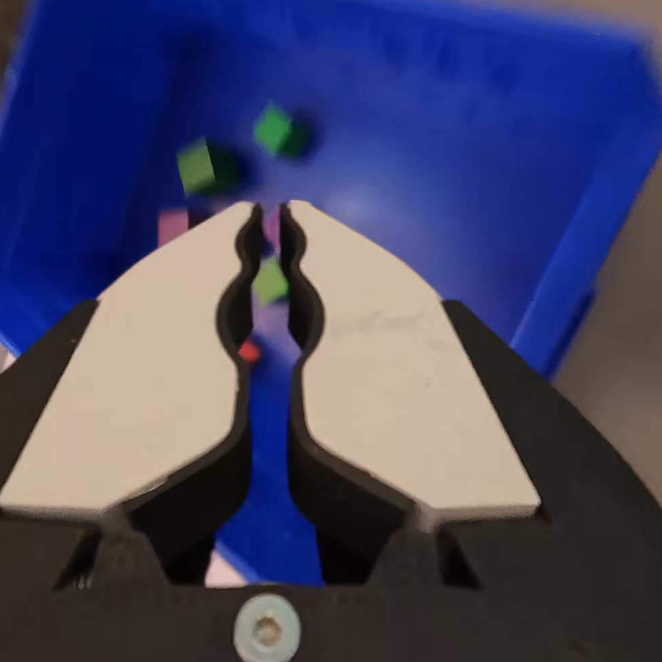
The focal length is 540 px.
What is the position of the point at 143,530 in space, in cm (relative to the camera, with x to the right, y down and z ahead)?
(-2.3, 2.3, 6.7)

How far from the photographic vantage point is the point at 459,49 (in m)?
0.188

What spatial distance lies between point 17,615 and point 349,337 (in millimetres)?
55

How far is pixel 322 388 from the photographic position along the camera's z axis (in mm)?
80

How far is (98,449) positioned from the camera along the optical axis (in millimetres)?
69

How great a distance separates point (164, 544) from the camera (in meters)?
0.072

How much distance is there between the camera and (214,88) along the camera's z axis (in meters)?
0.321

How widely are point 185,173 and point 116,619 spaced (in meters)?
0.291

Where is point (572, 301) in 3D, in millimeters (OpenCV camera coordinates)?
(84, -13, 204)

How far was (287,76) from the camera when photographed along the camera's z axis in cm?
29.8

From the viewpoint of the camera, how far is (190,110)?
13.06 inches

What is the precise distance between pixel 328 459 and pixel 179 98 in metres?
0.329

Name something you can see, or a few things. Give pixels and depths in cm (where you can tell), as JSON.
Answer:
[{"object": "red cube", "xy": [248, 353]}, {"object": "blue box", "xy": [430, 54], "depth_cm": 20.3}]

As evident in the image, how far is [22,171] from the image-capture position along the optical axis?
11.52 inches
